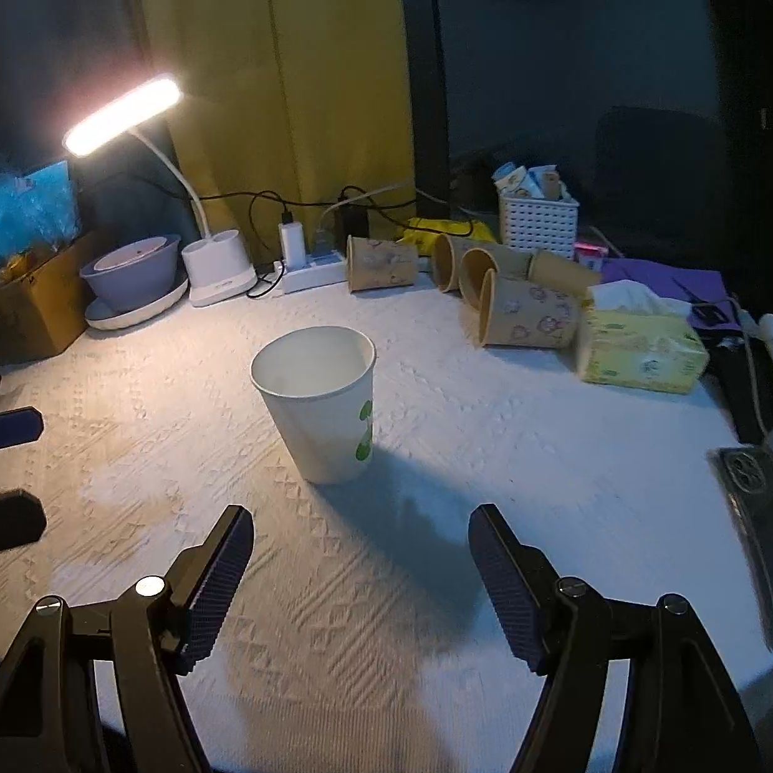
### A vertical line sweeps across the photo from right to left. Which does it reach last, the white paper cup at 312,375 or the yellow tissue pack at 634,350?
the white paper cup

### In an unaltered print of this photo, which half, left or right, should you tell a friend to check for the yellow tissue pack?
right

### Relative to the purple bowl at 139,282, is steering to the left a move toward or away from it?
toward

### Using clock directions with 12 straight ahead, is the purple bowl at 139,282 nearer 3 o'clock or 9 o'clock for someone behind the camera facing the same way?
9 o'clock

